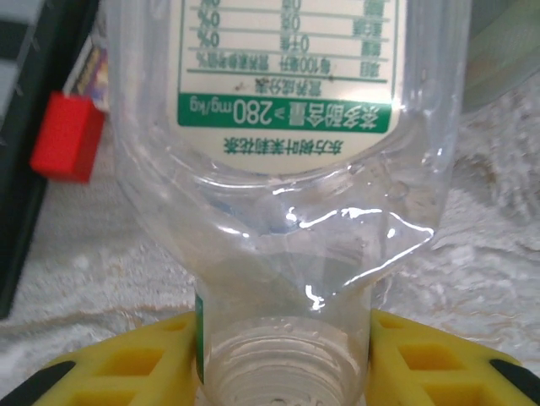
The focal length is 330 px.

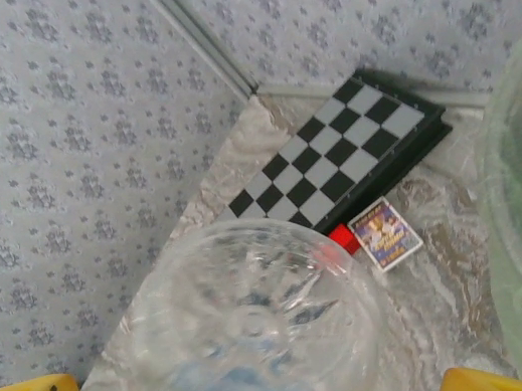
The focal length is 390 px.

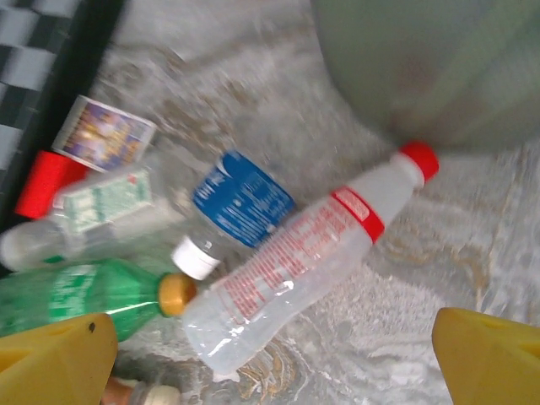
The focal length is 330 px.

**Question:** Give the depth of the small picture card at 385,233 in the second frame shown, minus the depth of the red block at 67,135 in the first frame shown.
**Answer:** 250 mm

